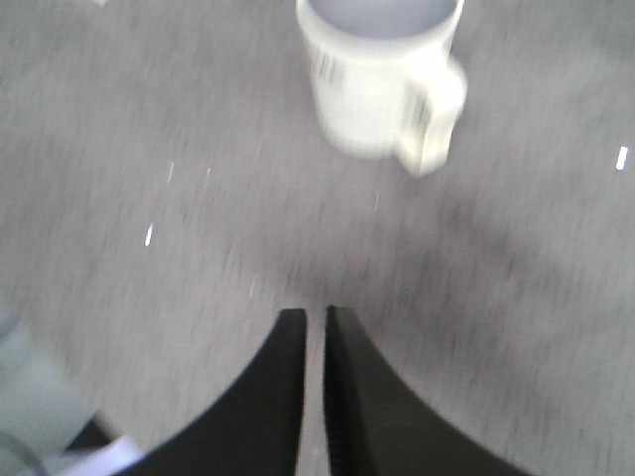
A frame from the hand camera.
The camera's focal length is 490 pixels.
I'd like the distance from the camera to point column 238, row 193. Answer in cm. Format: JSON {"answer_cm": 31.6}
what's the real distance point column 200, row 253 to point column 73, row 225
Answer in cm. Format: JSON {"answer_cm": 8.8}
What depth would a depth sensor at the camera report for point column 142, row 99, in cm? Format: JSON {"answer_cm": 35.0}
